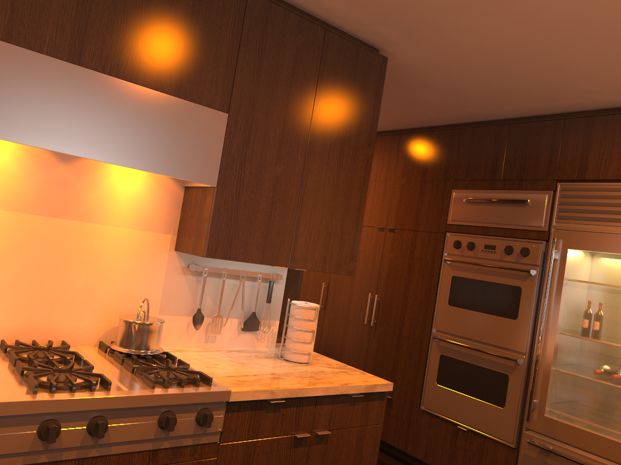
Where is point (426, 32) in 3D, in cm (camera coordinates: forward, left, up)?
(258, -56, 96)

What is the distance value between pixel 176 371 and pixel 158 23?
1.34 metres

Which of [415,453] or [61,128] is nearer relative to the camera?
[61,128]

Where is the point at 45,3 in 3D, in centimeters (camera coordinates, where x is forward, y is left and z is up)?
(183, 90, 78)

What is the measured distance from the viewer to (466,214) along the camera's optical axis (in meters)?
3.84

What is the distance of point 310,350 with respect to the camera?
2640 mm

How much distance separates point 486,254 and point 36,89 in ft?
9.48

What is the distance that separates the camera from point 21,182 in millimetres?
2099

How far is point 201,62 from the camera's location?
220 centimetres

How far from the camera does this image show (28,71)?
1.81 meters

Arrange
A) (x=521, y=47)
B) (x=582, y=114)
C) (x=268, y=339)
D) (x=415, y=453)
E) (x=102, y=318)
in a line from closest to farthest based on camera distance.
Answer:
(x=102, y=318)
(x=521, y=47)
(x=268, y=339)
(x=582, y=114)
(x=415, y=453)

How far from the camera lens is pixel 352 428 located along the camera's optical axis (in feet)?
7.94

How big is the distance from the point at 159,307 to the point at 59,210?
621 mm

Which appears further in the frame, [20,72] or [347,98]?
[347,98]

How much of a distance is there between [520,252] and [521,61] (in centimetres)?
127

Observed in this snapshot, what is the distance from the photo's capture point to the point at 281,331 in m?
3.10

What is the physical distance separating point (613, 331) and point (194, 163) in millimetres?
2452

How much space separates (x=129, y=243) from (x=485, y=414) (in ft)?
8.27

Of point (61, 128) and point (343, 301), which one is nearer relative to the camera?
point (61, 128)

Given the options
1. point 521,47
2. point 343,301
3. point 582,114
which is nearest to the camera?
point 521,47

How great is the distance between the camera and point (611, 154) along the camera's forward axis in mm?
3143

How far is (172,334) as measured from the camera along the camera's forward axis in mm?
2542

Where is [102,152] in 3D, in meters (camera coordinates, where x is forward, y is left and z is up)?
(1.98, 0.77, 0.30)
